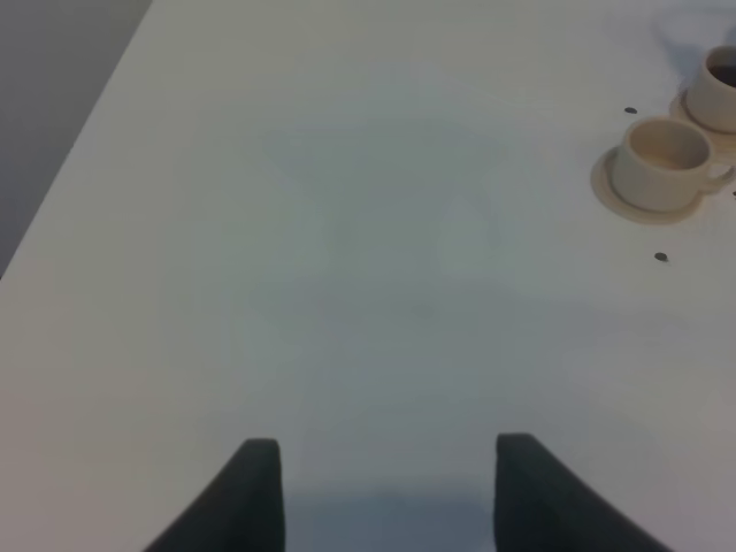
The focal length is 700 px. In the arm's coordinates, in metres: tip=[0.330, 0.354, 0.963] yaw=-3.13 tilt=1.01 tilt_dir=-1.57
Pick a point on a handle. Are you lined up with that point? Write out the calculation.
Handle: pixel (714, 184)
Where the gripper would land if lowered vertically: below the image
Offset right in the image ≈ 0.189 m
Offset up in the image ≈ 0.217 m
Image right, in the arm's axes = (cos(yaw), sin(yaw)) = (cos(-3.13), sin(-3.13)) = (-1.000, -0.012)
Image up, in the arm's axes = (-sin(yaw), cos(yaw)) = (0.012, -1.000)
Move = offset right × image right + offset up × image up = 0.189 × (-1.000, -0.012) + 0.217 × (0.012, -1.000) = (-0.186, -0.219) m
Goal = tip + move = (0.330, 0.354) + (-0.186, -0.219) = (0.144, 0.135) m
Length of the move = √((-0.186)² + (-0.219)²) = 0.287 m
Lined up (within 0.02 m)? 0.287 ≥ 0.02, so no
